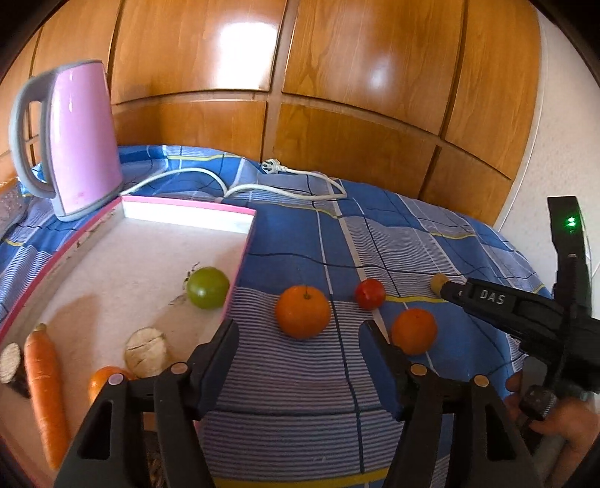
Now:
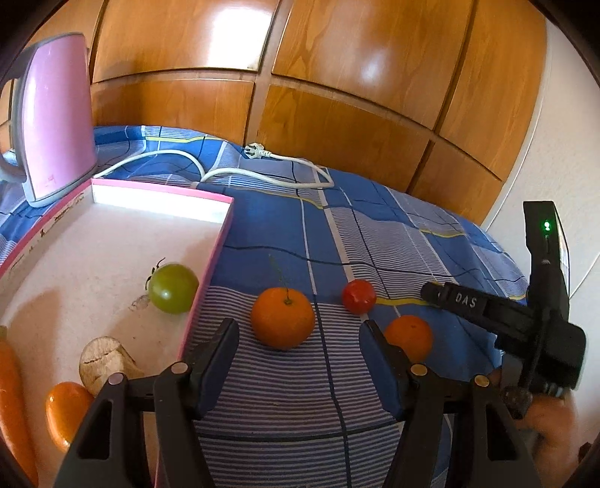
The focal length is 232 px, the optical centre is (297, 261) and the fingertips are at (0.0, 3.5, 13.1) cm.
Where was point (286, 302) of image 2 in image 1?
[305, 297]
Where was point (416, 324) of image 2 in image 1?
[421, 317]
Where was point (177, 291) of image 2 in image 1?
[212, 289]
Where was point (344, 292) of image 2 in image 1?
[357, 290]
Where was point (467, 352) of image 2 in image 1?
[477, 345]
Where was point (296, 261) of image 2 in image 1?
[314, 265]
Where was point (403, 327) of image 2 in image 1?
[409, 320]
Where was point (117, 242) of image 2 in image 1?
[151, 251]
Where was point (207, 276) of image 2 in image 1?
[235, 278]
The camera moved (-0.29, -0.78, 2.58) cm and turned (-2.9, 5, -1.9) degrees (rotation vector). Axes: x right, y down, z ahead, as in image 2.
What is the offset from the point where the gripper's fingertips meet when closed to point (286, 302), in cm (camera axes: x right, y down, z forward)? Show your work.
Same point in image 1: (305, 297)
Lens distortion: small
Corrected for the turn = (305, 297) rotated by (2.9, -5, 1.9) degrees = (284, 285)
Disparity in y = 285 − 302 = -17 px
Pixels from centre = 285 − 261 = 24 px
Depth = (focal length × move down − pixels from centre × move ahead) ÷ disparity = (232 × (-0.78) − 24 × 2.58) ÷ (-17) = (-180.96 − 61.92) ÷ (-17) = -242.88 ÷ (-17) = 14.3 cm
Right of the camera = (x − centre x) × depth ÷ focal length = (286 − 297) × 14.3 ÷ 232 = -0.7 cm
Down from the camera = (y − centre y) × depth ÷ focal length = (302 − 261) × 14.3 ÷ 232 = 2.5 cm
Offset = (right, down, depth) − fingertips = (-0.7, 2.5, 14.3) − (0.0, 3.5, 13.1) = (-0.7, -1.0, 1.2) cm
Between the fingers? maybe
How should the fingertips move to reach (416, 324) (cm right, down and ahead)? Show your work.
Same point in image 1: (421, 317)
Lens distortion: too large to triangulate
Estimated depth ≈ 14.9 cm
Right of the camera ≈ 8.6 cm
Down from the camera ≈ 4.6 cm
Offset = (right, down, depth) − fingertips = (8.6, 4.6, 14.9) − (0.0, 3.5, 13.1) = (8.6, 1.1, 1.8) cm
Between the fingers? no
